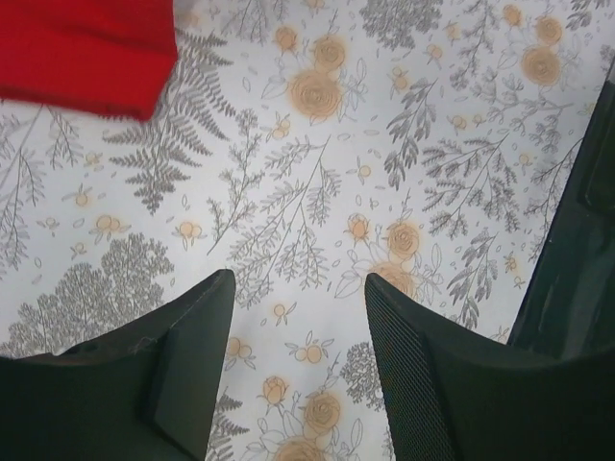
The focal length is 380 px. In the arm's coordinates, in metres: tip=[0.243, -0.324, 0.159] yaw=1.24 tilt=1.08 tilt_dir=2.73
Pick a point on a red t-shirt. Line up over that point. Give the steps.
Red t-shirt: at (99, 57)
Going straight down, the gripper lands at: (271, 292)
Error right in the picture ≈ -0.138 m
Error up in the picture ≈ 0.178 m
Picture right, in the arm's axes = (cos(yaw), sin(yaw)) = (cos(1.24), sin(1.24)) = (0.325, 0.946)
Picture up, in the arm's axes = (-sin(yaw), cos(yaw)) = (-0.946, 0.325)
Move = error right × picture right + error up × picture up = -0.138 × (0.325, 0.946) + 0.178 × (-0.946, 0.325) = (-0.213, -0.073) m
Target = tip + move = (0.243, -0.324) + (-0.213, -0.073) = (0.030, -0.397) m
Length of the move = √((-0.213)² + (-0.073)²) = 0.225 m
Lined up before the move (within 0.02 m)? 0.225 ≥ 0.02, so no
